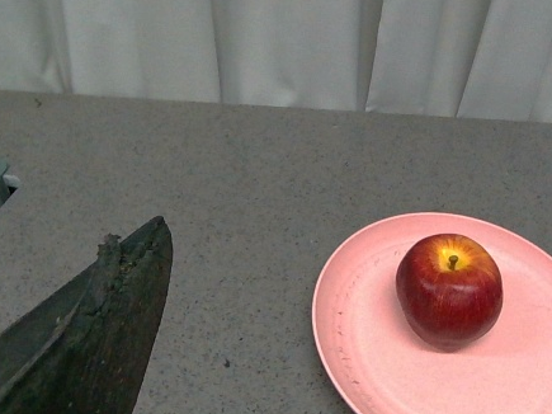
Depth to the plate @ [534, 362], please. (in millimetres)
Around 382 millimetres
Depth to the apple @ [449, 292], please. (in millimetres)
Around 352 millimetres
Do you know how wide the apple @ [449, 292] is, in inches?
Around 3.0 inches
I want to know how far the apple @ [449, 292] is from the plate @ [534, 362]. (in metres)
Around 0.100 metres
